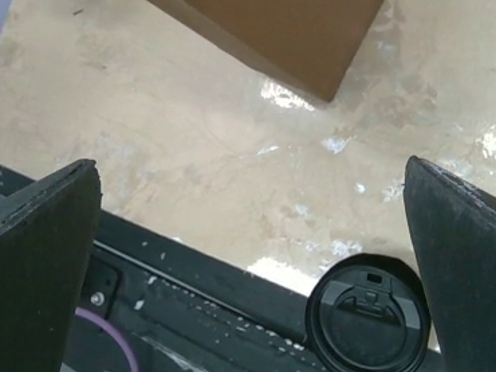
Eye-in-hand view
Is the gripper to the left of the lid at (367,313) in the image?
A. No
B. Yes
B.
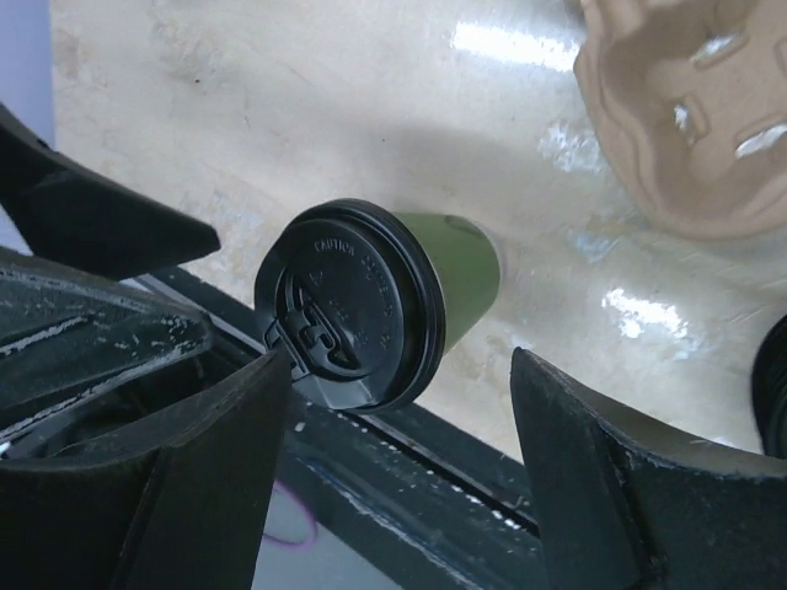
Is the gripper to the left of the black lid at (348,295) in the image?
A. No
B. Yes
A.
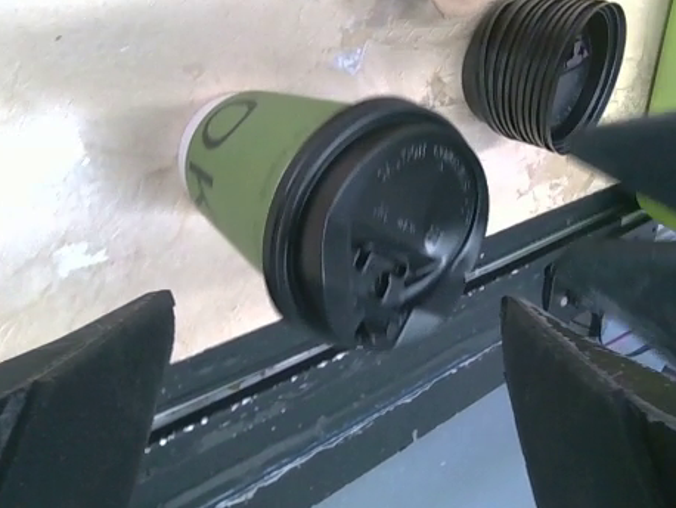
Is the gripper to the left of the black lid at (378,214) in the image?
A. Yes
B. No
A.
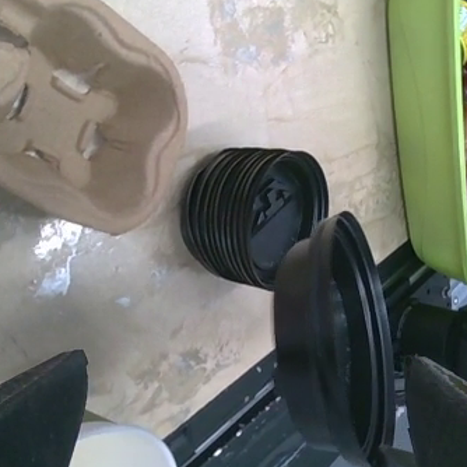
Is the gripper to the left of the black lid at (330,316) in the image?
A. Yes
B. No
A.
